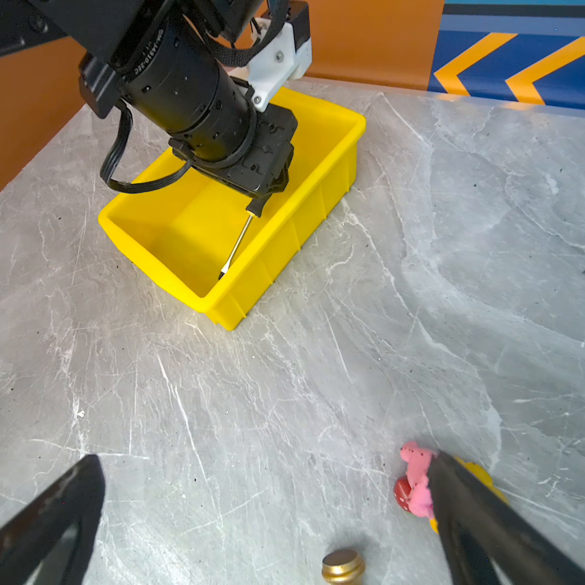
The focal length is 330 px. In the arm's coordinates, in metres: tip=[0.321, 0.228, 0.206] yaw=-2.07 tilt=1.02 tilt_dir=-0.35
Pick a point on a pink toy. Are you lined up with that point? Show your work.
Pink toy: at (414, 500)
Going straight down, the gripper lands at: (321, 481)
Gap right in the image ≈ 0.061 m
Gap up in the image ≈ -0.011 m
Image right, in the arm's axes = (cos(yaw), sin(yaw)) = (cos(-2.07), sin(-2.07)) = (-0.479, -0.878)
Image up, in the arm's axes = (-sin(yaw), cos(yaw)) = (0.878, -0.479)
Move = gap right * image right + gap up * image up = 0.061 * (-0.479, -0.878) + (-0.011) * (0.878, -0.479) = (-0.039, -0.048) m
Target = tip + move = (0.321, 0.228) + (-0.039, -0.048) = (0.282, 0.180) m
Distance to move = sqrt((-0.039)^2 + (-0.048)^2) = 0.062 m
Lined up (within 0.02 m)? 0.062 >= 0.02, so no
